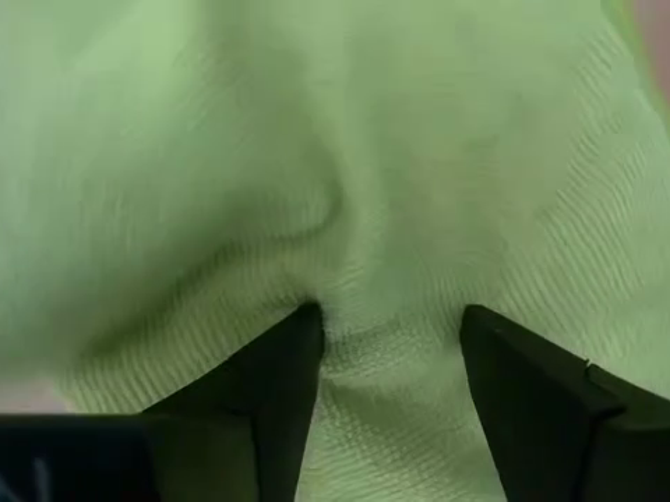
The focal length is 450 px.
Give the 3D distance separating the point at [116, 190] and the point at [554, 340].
Approximately 10.5 centimetres.

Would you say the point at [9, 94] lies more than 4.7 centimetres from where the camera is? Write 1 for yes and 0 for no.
1

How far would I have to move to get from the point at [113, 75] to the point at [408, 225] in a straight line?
7.0 centimetres or so.

